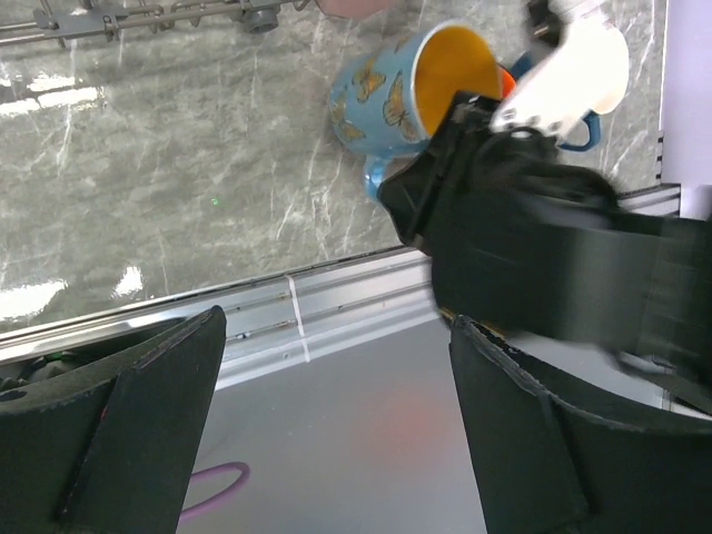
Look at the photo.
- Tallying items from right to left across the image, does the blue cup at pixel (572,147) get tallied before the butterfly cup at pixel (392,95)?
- yes
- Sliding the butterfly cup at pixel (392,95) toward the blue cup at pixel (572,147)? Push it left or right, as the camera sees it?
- right
